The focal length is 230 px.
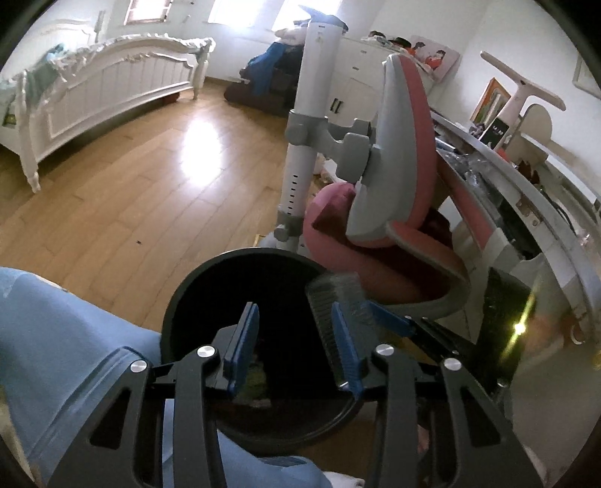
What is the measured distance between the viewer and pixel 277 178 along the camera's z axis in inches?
53.16

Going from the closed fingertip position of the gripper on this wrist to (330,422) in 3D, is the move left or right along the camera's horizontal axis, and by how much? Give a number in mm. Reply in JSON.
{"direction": "right", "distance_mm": 42}

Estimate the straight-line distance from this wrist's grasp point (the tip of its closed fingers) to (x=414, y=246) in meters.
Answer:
0.269

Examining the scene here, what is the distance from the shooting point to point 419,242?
331mm

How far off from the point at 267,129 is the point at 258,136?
0.745 ft

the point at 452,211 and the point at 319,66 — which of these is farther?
the point at 452,211

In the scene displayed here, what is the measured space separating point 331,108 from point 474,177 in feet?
6.613

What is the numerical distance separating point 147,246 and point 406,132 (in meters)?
0.880

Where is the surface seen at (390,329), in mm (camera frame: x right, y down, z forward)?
(95, 79, 210)

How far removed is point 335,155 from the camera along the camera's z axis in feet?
1.364

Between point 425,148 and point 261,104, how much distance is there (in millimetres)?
2308

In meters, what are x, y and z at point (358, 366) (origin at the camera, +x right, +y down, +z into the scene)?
(0.023, 0.042, 0.073)

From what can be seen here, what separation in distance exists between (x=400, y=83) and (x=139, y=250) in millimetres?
920

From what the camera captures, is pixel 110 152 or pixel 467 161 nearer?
pixel 467 161

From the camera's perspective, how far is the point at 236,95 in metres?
2.029

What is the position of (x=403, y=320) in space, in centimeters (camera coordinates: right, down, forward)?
(10.5, 6.8, 20.1)

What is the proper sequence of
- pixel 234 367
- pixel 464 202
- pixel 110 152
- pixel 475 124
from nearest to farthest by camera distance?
pixel 234 367, pixel 464 202, pixel 475 124, pixel 110 152

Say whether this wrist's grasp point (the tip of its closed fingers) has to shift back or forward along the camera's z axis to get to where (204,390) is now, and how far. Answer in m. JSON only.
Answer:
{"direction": "back", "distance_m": 0.071}

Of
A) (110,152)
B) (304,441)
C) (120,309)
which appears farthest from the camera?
(110,152)

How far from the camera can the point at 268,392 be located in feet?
1.295

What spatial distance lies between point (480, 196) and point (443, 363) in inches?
11.72

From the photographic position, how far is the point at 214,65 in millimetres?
2334

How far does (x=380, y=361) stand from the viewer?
0.235 ft

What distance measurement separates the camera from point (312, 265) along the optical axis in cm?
36.4

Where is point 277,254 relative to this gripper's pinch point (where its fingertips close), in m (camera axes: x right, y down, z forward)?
(-0.027, -0.028, 0.220)

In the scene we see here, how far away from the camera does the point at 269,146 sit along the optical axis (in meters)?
1.627
